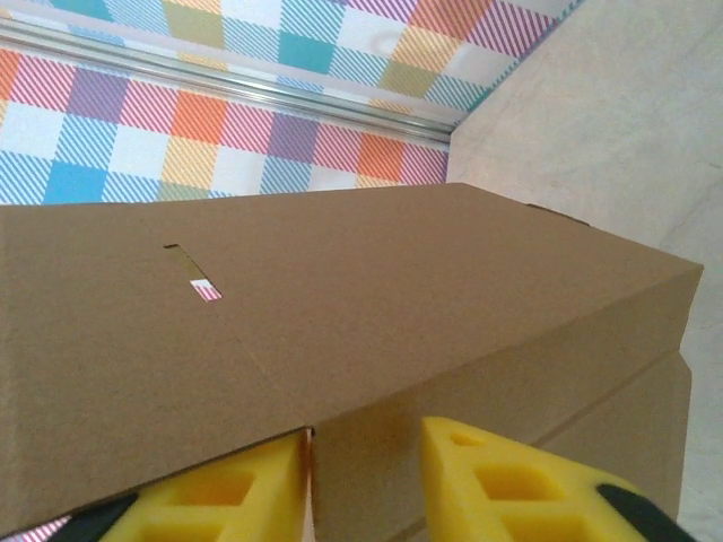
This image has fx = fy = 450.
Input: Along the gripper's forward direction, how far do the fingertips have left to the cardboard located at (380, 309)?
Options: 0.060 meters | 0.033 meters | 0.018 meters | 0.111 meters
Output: 0.033 meters
